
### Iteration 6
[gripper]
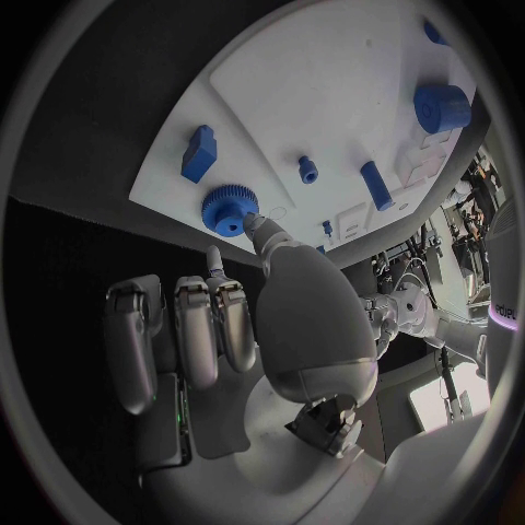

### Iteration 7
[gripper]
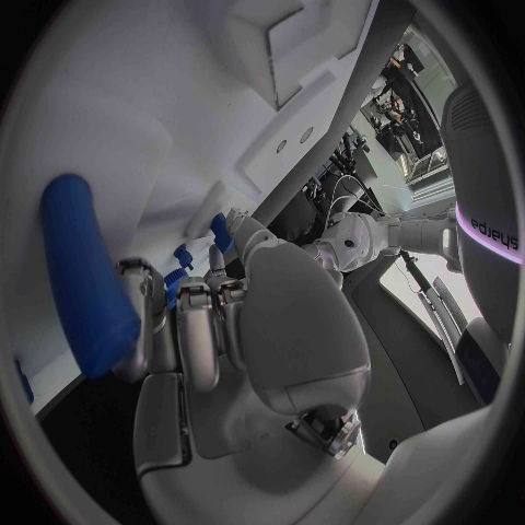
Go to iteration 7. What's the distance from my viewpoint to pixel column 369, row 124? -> It's about 2.092 m away.
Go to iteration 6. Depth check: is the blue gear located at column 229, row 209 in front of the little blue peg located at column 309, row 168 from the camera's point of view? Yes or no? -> no
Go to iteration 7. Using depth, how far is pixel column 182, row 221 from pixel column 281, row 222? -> Around 1.296 m, point to point.
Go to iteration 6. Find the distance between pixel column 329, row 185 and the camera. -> It's 0.130 m away.
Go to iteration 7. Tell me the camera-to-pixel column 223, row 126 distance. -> It's 0.066 m away.
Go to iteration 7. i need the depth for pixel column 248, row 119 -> Pixel column 248, row 119 sits about 0.076 m away.
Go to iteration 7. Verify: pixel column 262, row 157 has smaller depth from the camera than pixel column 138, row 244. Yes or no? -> no
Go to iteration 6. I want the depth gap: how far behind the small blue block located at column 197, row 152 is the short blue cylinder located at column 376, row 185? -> Depth difference is 0.032 m.
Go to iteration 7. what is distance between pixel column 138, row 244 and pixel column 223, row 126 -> I get 0.073 m.
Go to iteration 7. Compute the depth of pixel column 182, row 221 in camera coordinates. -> The camera is 0.104 m from pixel column 182, row 221.
